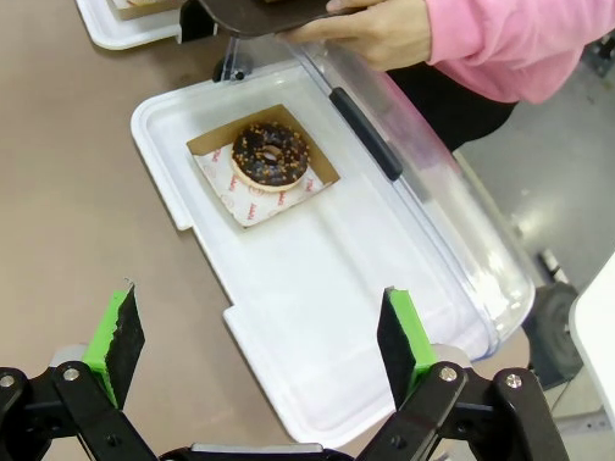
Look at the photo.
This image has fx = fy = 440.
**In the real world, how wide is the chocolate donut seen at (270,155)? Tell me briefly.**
Maybe 9 centimetres.

